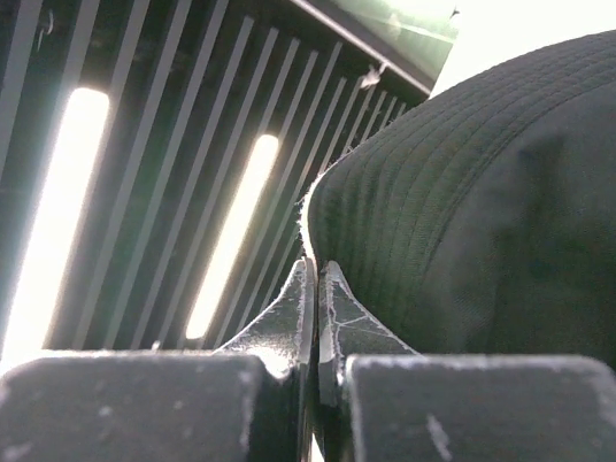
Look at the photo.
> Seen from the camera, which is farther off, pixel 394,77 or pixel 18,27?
pixel 394,77
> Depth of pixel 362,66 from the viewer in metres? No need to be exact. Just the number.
2.4
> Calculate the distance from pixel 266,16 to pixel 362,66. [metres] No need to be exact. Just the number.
0.8
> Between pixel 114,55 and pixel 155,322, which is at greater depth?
pixel 155,322
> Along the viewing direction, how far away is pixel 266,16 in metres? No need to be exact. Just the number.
1.8
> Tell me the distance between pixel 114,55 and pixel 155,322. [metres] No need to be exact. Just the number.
1.3
